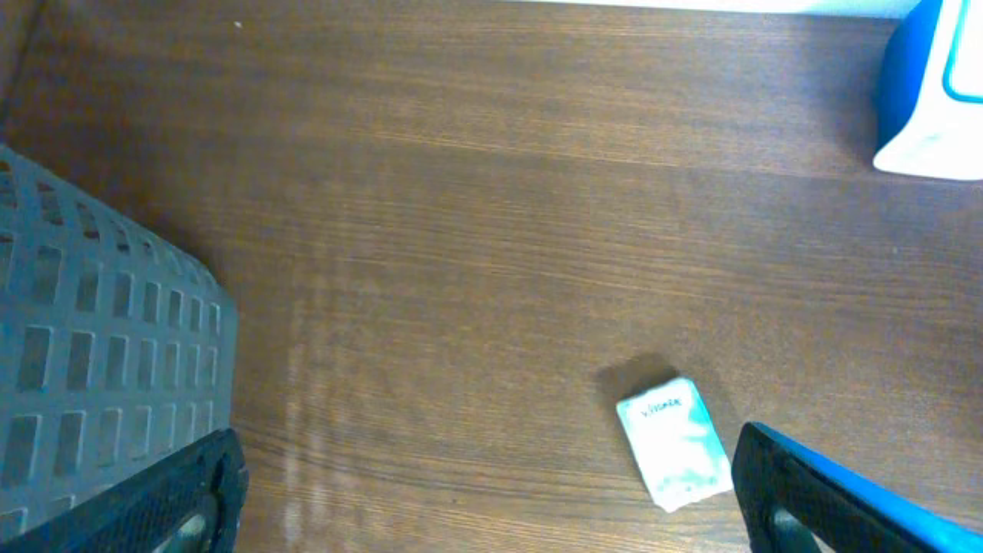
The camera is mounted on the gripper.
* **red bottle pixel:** Red bottle not found.
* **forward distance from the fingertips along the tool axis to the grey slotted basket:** 0.125 metres.
